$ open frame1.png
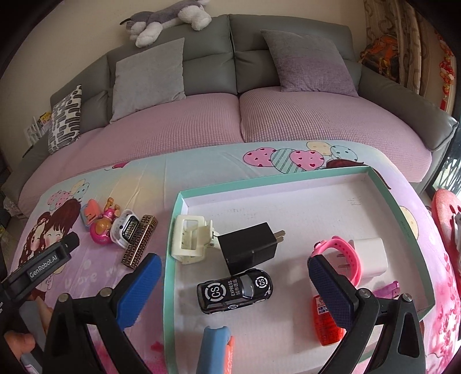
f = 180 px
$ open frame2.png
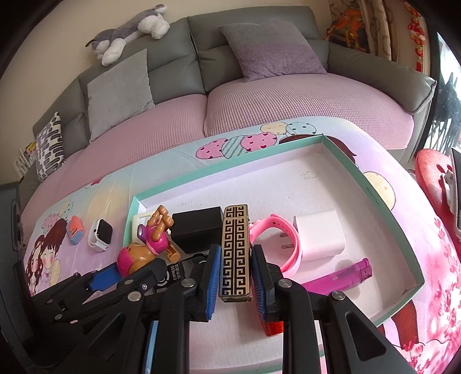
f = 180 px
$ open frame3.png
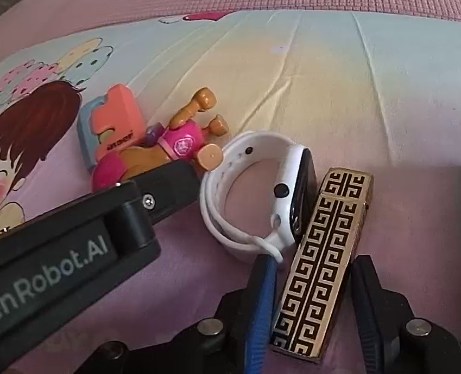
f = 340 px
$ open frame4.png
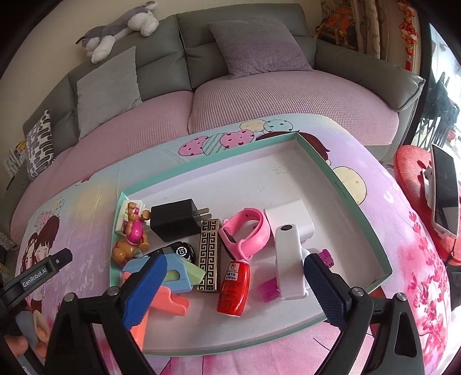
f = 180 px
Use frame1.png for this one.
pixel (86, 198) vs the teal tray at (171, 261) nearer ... The teal tray at (171, 261)
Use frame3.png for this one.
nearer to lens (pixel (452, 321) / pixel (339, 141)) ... Pixel (452, 321)
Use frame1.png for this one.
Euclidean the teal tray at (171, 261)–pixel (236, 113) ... 21.5 inches
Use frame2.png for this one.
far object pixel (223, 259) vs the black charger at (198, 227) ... The black charger at (198, 227)
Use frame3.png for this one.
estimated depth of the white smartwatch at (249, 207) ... 6.0 inches
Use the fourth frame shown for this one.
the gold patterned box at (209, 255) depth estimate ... 6.8 inches
